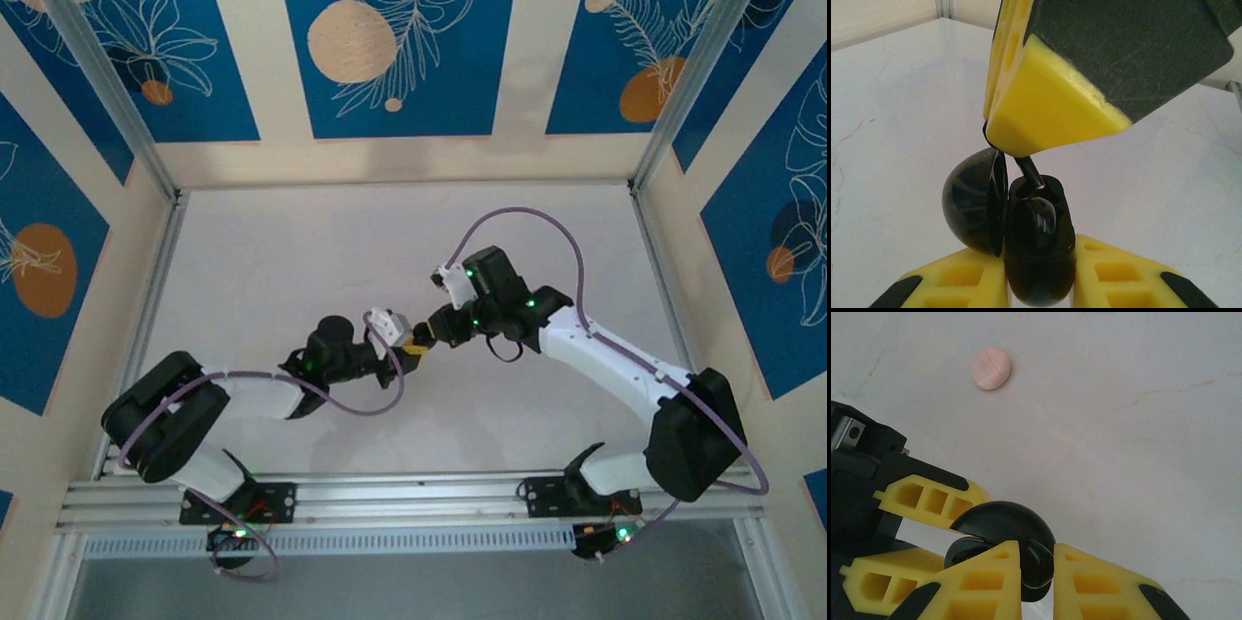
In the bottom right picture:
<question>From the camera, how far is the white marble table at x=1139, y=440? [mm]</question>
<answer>233 millimeters.</answer>
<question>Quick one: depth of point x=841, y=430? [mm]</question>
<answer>Estimated at 117 millimeters.</answer>
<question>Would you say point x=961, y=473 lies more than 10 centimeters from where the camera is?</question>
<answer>yes</answer>
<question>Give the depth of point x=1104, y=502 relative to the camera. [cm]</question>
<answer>It's roughly 23.2 centimeters from the lens.</answer>
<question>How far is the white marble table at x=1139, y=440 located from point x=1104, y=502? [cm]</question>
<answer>Approximately 6.6 centimeters.</answer>
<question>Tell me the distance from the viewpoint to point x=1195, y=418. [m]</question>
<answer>Looks like 0.221 meters.</answer>
